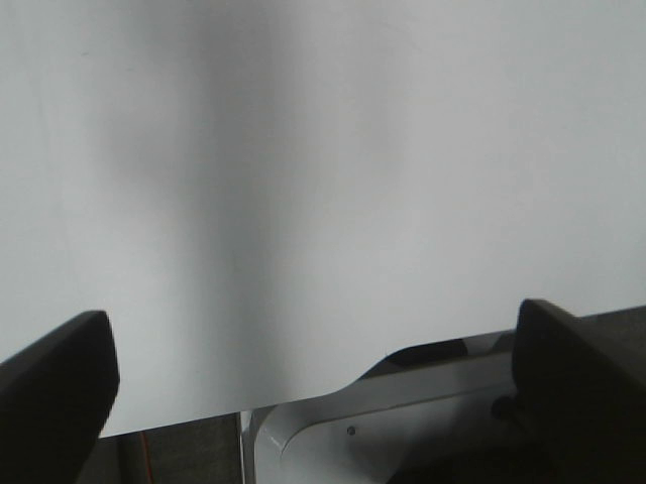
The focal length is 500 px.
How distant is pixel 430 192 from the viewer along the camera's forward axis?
28.3 centimetres

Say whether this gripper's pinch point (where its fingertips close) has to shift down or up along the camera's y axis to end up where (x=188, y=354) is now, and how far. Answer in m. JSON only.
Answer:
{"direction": "down", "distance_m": 0.042}

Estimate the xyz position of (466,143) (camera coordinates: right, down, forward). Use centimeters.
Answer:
(8.2, -4.3, 28.0)

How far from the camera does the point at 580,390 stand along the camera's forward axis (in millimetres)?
96

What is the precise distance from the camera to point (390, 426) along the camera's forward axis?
0.335 m

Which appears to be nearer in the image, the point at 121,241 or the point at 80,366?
the point at 80,366

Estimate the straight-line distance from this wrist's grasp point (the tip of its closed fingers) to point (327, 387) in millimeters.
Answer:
192

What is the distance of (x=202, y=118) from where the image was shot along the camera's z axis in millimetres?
244

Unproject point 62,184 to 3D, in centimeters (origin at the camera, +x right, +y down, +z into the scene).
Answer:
(-12.2, -1.7, 23.7)

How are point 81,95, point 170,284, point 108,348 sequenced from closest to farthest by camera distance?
point 108,348 → point 81,95 → point 170,284

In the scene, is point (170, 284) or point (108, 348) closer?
point (108, 348)

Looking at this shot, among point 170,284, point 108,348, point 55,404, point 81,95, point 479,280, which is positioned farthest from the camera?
point 479,280

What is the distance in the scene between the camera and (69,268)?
0.248 m

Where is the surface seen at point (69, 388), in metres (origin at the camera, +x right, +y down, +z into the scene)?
(-0.050, 0.033, 0.100)

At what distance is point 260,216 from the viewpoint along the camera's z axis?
0.865 feet

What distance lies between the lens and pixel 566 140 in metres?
0.293

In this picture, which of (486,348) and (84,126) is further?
(486,348)

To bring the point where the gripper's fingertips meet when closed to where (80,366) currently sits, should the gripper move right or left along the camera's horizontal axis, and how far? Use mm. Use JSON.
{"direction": "left", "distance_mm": 49}

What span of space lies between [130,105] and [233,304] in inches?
4.50

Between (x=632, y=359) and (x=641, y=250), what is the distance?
0.282 m

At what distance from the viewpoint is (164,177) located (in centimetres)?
24.7

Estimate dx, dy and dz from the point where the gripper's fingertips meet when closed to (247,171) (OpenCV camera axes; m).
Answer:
(-0.038, -0.056, 0.135)

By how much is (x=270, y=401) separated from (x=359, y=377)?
61mm

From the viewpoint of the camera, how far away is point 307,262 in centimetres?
27.6

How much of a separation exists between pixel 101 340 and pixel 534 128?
256 mm

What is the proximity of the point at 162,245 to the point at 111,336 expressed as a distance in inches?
5.52

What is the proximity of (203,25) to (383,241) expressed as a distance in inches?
5.73
